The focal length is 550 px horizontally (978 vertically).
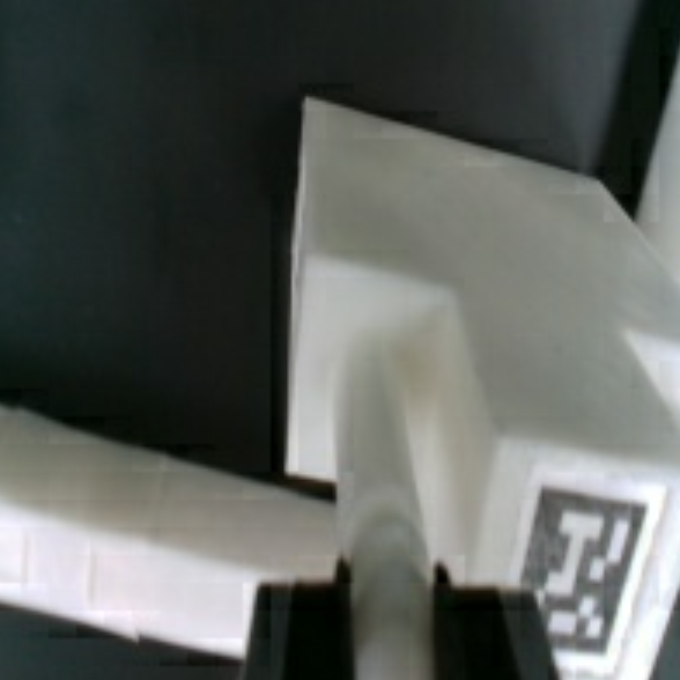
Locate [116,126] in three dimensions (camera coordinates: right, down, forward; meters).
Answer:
(-0.070, -0.038, 0.174)

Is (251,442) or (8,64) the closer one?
(8,64)

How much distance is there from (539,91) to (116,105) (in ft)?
0.45

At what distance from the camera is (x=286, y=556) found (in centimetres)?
18.8

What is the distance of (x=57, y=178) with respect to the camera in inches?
6.95

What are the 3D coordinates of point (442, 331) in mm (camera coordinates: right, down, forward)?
(19, -1, 101)

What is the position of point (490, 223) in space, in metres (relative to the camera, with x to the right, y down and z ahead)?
(0.034, -0.015, 0.120)

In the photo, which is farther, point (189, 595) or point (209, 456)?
point (209, 456)

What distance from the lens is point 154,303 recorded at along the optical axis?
0.617ft

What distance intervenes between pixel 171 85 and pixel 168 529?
0.08 metres

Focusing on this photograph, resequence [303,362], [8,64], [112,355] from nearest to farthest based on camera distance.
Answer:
[303,362], [8,64], [112,355]

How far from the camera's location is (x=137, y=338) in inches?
7.50

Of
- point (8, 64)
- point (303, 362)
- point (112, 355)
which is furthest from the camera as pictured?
point (112, 355)

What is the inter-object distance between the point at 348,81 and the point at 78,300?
99 millimetres

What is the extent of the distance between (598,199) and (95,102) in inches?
6.36

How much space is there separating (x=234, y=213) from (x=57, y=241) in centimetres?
5.7

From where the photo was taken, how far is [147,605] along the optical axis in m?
0.18

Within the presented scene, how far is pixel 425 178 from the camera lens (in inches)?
4.94

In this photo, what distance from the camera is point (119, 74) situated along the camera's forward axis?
0.17m

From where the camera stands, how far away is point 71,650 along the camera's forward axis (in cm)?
21.8

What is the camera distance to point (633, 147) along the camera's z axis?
0.19 meters

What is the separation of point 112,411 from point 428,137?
0.12 meters
